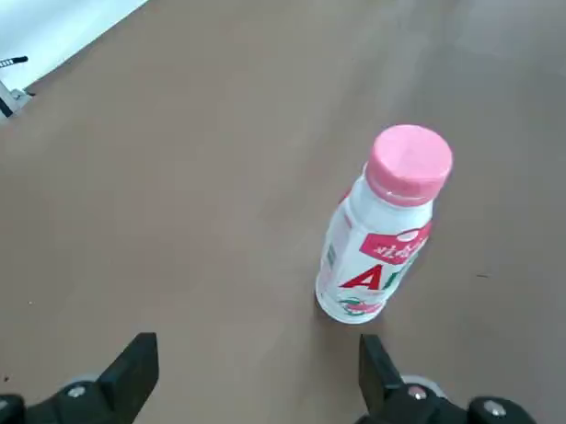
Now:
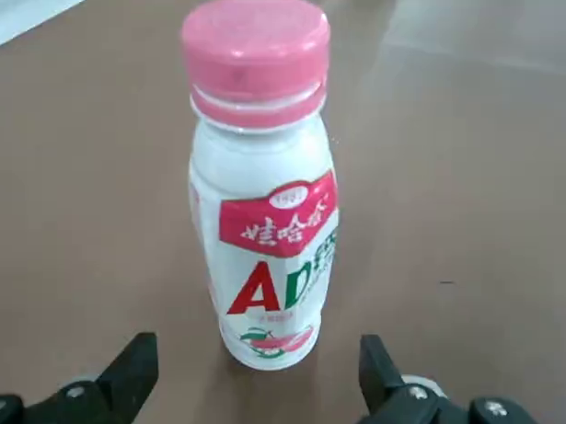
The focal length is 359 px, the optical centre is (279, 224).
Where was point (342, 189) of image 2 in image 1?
hidden
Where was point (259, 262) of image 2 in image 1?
[377, 264]
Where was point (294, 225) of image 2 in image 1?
[406, 249]
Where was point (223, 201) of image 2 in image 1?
[369, 233]
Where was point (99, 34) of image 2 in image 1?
[204, 19]
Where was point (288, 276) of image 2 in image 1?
[392, 273]
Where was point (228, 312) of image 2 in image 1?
[341, 286]
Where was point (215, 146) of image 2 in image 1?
[373, 207]
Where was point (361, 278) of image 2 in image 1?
[419, 266]
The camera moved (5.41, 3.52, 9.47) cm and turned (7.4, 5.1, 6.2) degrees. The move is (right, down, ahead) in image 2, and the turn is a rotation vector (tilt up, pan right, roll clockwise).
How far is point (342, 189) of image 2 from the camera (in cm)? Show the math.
Same point in image 1: hidden, so can't triangulate
Estimated depth ≈ 33.1 cm
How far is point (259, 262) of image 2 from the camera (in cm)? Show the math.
Same point in image 1: (377, 264)
Lens distortion: small
With the camera's turn undone = (377, 264) rotated by (-7.4, -5.1, -6.2) degrees = (351, 301)
Parallax in x = 351 - 259 = 92 px
Pixels from centre = 351 - 279 = 72 px
Depth = (focal length × move right - pixels from centre × move ahead) / parallax = (359 × 5.41 - 72 × 9.47) / 92 = (1942.19 - 681.84) / 92 = 1260.35 / 92 = 13.7 cm
